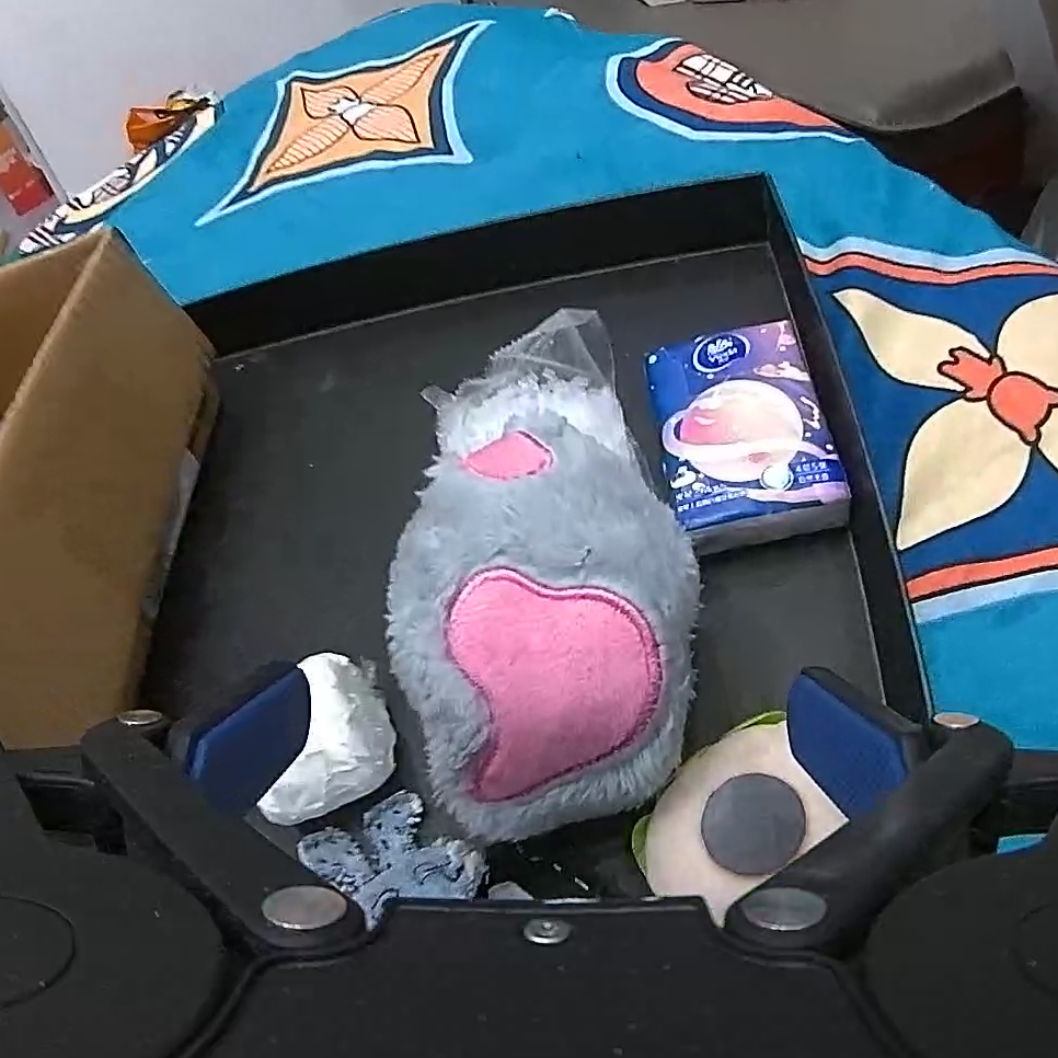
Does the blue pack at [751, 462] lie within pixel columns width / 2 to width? yes
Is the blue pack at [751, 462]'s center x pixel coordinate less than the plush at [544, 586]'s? no
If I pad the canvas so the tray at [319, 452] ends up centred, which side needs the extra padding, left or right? left
